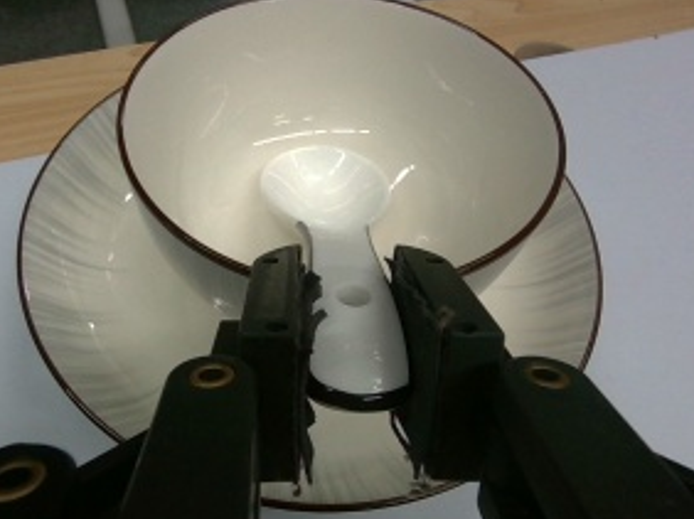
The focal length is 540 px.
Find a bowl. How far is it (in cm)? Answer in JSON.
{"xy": [353, 72], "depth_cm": 17.6}
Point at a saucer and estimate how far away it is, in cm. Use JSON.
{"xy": [121, 308], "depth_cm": 16.7}
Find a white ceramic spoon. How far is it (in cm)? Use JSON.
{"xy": [326, 185], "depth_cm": 17.5}
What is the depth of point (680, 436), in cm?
17.0
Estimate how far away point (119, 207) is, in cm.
18.5
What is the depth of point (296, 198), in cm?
17.0
